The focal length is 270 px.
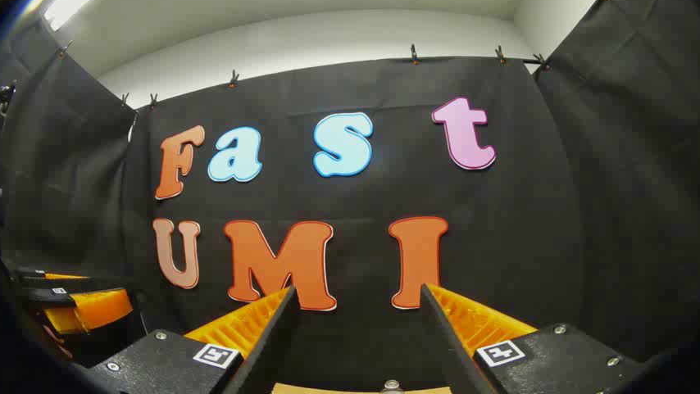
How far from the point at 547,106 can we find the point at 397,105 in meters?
0.66

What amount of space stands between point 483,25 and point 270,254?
2690mm

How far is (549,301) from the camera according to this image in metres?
0.54

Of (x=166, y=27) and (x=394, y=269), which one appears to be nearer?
(x=394, y=269)

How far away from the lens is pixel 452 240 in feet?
2.16

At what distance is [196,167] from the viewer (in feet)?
2.76

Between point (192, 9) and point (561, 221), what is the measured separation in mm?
3084

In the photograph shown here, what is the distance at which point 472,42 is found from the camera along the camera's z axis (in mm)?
1683

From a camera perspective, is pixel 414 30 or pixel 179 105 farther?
pixel 414 30

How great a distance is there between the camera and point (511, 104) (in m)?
0.76

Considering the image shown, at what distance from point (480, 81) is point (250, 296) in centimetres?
115.6

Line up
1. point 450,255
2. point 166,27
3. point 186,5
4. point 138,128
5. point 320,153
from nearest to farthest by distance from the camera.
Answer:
point 450,255, point 320,153, point 138,128, point 186,5, point 166,27

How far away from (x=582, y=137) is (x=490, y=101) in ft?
1.25

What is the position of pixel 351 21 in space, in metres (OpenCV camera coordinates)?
(-0.002, -1.724, 1.812)

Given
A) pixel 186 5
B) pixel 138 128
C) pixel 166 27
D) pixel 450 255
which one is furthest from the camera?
pixel 166 27

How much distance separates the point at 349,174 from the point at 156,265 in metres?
0.82

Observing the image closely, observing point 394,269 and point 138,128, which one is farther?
point 138,128

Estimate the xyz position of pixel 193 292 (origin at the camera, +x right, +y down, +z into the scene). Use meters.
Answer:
(-0.522, 0.375, 0.713)

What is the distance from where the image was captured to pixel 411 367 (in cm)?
58.2

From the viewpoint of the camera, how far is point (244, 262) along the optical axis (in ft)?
2.40

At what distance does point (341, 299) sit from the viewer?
667 millimetres

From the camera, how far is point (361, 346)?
0.63m

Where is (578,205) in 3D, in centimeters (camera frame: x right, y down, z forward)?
(71.1, 5.4, 59.1)
